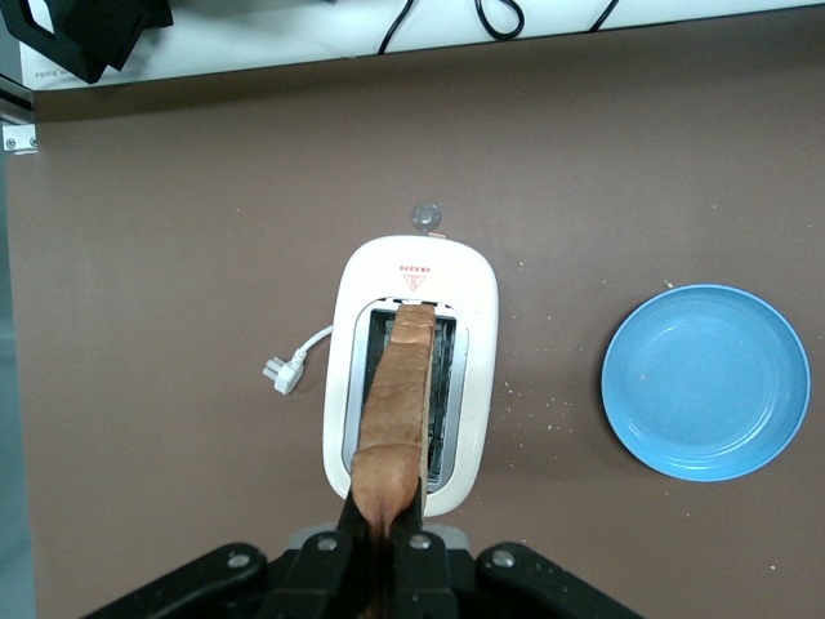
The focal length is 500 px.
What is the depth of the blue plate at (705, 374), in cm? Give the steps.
Real size ≈ 19.7 cm
Edge pixels: (706, 285), (706, 480)
Size in the image = 480 − 285 = 195 px
Depth = focal length × real size / size in the image = 500 × 19.7 / 195 = 50.5 cm
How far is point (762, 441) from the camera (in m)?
0.498
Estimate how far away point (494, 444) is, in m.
0.541
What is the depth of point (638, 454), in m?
0.503
